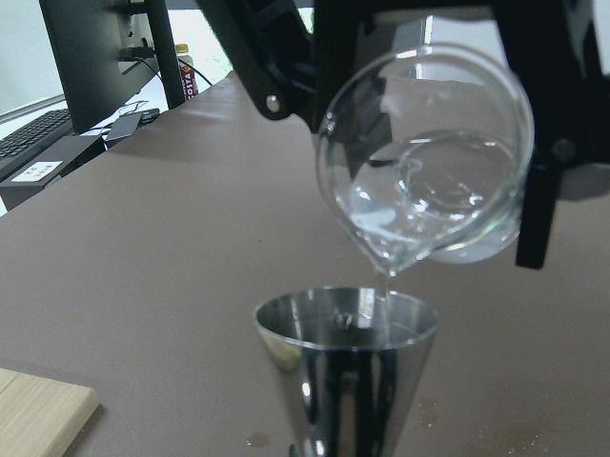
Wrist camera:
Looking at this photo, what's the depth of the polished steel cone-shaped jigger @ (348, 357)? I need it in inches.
About 3.7 inches.
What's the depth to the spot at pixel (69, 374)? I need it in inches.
About 13.6 inches.
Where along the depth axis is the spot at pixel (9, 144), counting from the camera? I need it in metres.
About 0.990 metres.
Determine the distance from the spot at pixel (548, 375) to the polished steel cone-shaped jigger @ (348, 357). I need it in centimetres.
About 30.4 centimetres.
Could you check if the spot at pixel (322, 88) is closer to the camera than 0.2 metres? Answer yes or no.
Yes.
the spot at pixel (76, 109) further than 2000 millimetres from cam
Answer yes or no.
No.
